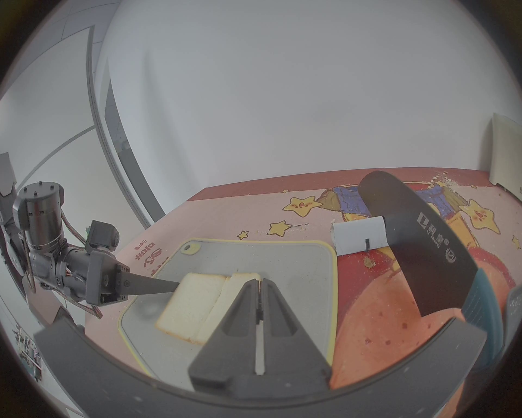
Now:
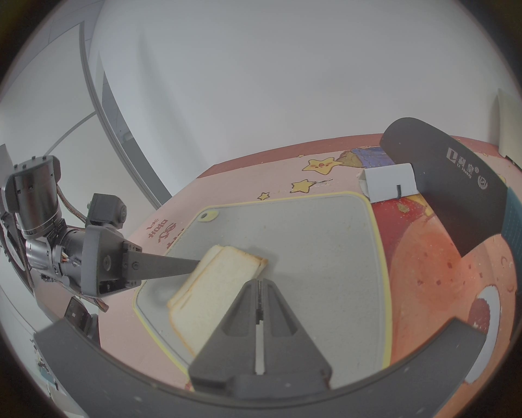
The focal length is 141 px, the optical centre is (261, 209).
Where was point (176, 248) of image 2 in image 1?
[160, 276]
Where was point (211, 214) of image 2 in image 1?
[193, 247]
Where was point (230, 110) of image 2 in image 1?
[223, 138]
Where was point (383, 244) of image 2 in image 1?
[339, 301]
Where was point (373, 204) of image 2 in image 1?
[339, 257]
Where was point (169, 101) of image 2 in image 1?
[167, 121]
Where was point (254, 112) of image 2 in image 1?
[245, 142]
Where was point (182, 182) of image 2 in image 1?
[174, 201]
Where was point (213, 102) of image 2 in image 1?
[207, 128]
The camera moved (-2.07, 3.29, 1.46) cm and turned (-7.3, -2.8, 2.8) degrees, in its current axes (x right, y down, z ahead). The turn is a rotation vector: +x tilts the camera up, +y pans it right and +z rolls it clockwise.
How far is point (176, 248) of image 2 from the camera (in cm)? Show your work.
In image 1: (160, 276)
Lens distortion: too large to triangulate
Estimated depth ≈ 18.5 cm
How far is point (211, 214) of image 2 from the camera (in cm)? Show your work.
In image 1: (193, 247)
Lens distortion: too large to triangulate
Estimated depth ≈ 22.5 cm
